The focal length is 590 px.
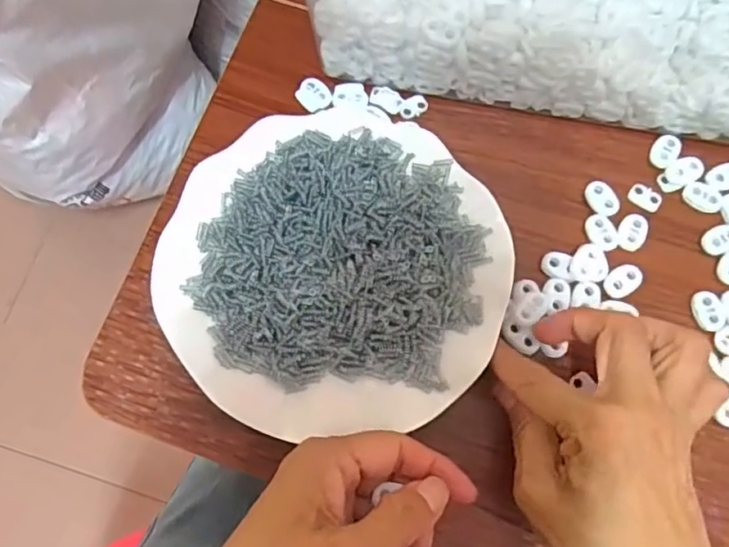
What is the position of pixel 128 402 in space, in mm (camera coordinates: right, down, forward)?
(-131, 72, 320)

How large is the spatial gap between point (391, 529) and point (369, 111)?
0.240 meters

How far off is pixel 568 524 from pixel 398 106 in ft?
0.824

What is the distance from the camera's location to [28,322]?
34.95 inches

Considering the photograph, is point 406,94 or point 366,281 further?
point 406,94

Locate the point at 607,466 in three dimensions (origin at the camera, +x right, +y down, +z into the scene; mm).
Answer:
(102, 81, 252)

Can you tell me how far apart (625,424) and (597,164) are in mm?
179

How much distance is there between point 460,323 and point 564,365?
0.217ft

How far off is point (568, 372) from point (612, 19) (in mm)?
208

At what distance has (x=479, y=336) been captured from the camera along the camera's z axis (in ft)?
1.031

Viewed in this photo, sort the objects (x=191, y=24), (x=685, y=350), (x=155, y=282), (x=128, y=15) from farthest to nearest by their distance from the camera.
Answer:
(x=191, y=24)
(x=128, y=15)
(x=155, y=282)
(x=685, y=350)

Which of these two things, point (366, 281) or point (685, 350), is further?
point (366, 281)

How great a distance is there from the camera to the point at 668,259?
350 millimetres

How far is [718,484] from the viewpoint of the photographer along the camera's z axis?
1.050 ft

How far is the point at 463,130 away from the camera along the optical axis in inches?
14.96

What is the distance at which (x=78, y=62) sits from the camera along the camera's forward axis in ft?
1.909

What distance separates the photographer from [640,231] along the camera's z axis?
350mm

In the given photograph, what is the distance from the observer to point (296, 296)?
0.316 m

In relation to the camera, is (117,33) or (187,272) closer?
(187,272)

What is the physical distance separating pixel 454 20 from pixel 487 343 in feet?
0.580

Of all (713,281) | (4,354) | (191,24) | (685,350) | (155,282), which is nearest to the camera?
(685,350)

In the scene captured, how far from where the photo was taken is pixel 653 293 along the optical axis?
1.127 feet

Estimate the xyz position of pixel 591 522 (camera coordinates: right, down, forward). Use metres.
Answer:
(0.096, 0.105, 0.254)
